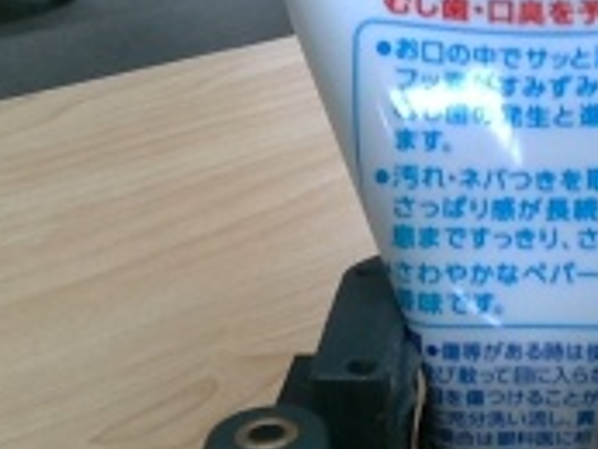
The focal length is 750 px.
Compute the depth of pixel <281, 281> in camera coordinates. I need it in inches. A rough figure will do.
10 in

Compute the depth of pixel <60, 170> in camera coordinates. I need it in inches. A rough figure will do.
12 in

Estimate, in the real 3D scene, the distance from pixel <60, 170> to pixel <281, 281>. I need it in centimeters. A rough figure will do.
11 cm

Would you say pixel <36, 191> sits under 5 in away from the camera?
no

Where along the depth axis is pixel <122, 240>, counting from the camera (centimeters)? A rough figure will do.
28 cm

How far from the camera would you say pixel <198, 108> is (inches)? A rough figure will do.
13 in

